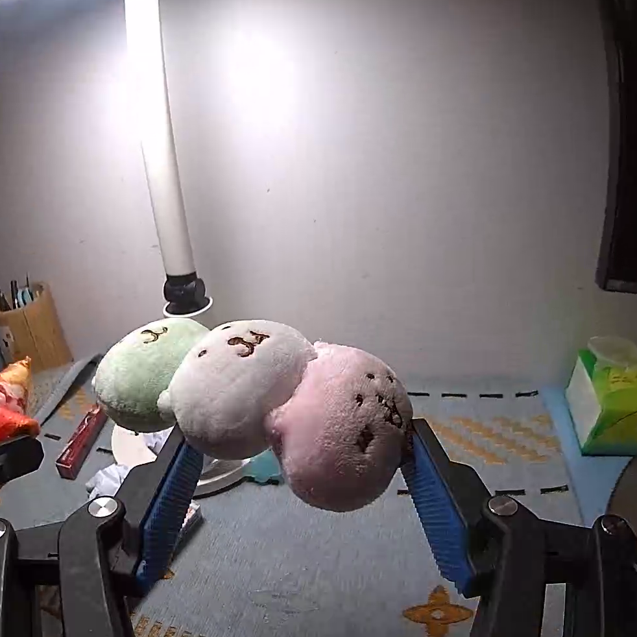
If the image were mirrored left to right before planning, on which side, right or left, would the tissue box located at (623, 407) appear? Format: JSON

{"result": "left"}

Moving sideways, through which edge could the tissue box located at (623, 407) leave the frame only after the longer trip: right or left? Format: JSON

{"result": "left"}

